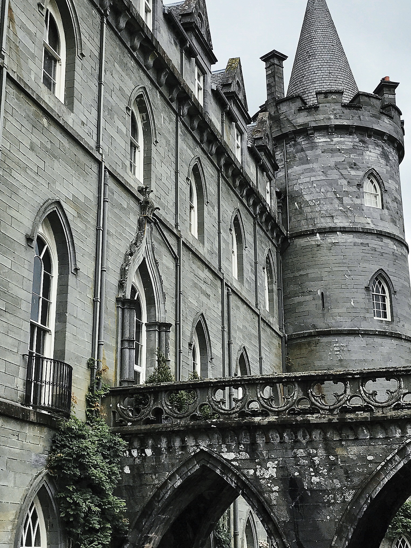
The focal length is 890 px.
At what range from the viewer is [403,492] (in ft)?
57.0

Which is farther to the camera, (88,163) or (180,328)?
(180,328)

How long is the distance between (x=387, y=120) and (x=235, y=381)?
2066cm

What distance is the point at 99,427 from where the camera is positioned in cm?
1592

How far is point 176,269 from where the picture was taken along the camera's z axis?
70.5 ft

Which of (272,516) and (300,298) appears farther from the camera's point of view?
(300,298)

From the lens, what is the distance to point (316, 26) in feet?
123

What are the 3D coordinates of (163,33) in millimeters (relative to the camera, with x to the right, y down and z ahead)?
(-1065, -6129, 22538)

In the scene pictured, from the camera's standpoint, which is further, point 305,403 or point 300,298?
point 300,298

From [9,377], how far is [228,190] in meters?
14.3

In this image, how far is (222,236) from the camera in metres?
25.7

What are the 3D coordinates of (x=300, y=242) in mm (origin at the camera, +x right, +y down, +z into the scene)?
(3504, -1182, 32747)

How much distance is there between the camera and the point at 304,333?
104ft

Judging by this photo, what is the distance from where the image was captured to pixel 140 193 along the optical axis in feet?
64.4

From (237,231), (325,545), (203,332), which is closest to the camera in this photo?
(325,545)

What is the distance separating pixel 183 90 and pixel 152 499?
35.7 ft

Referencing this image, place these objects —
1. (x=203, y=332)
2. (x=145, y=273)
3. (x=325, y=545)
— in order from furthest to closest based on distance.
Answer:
(x=203, y=332), (x=145, y=273), (x=325, y=545)

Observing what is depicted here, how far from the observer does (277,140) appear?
3440 centimetres

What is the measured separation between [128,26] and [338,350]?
1544 centimetres

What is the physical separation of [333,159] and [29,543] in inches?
877

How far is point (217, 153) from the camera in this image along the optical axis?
2570 centimetres

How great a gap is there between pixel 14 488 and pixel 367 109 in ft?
79.7

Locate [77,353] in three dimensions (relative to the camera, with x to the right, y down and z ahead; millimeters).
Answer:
(-2284, 1417, 15958)
